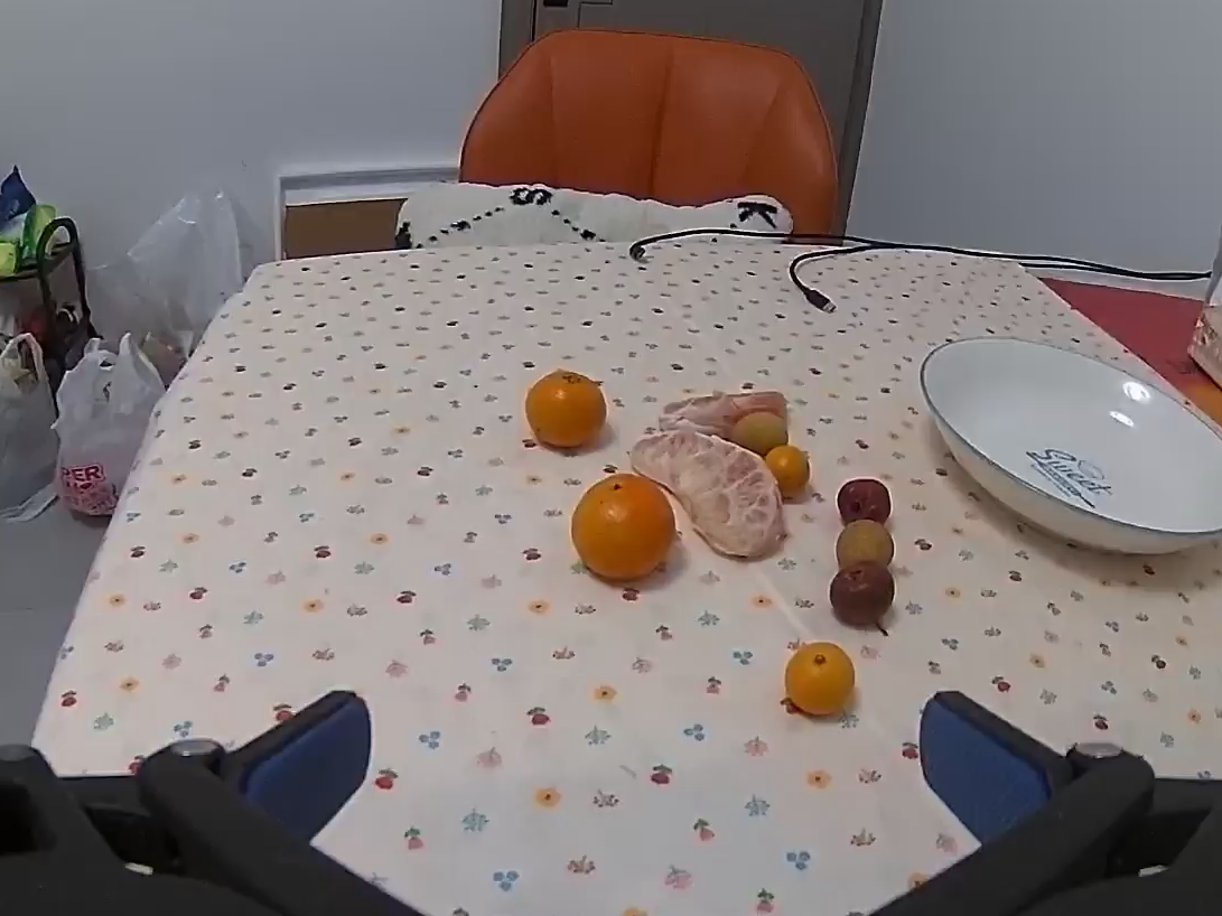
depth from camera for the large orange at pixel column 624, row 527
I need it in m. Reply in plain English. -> Seen from the camera, the large orange at pixel column 624, row 527 lies at a depth of 0.320 m.
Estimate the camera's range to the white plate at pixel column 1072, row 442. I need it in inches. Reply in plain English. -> From the viewpoint of this photo, the white plate at pixel column 1072, row 442 is 18.0 in away.
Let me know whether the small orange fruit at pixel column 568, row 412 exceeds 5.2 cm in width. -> no
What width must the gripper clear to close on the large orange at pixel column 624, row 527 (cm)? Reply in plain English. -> The breadth of the large orange at pixel column 624, row 527 is about 4.1 cm.
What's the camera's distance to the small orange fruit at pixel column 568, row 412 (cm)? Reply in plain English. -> The z-distance from the camera to the small orange fruit at pixel column 568, row 412 is 39.7 cm.
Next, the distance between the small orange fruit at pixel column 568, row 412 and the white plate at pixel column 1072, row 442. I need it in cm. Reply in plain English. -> The vector from the small orange fruit at pixel column 568, row 412 to the white plate at pixel column 1072, row 442 has a length of 30.0 cm.
